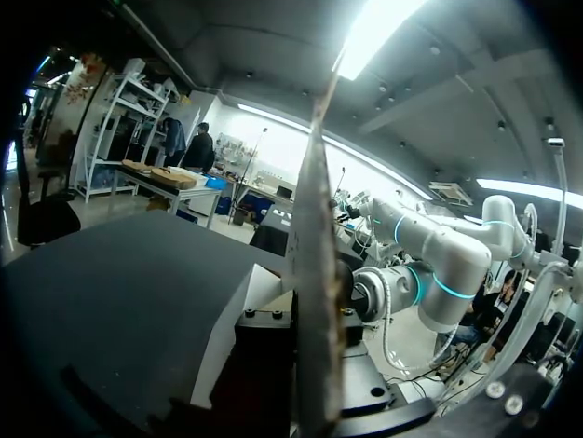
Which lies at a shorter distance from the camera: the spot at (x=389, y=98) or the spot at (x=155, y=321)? The spot at (x=155, y=321)
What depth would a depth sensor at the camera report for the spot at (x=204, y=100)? Approx. 11.5 ft
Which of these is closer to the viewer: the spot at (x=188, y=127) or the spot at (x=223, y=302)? The spot at (x=223, y=302)
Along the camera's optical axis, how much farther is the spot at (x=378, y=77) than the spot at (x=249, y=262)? Approx. 5.6 ft
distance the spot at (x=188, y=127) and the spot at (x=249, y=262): Approx. 12.8 ft
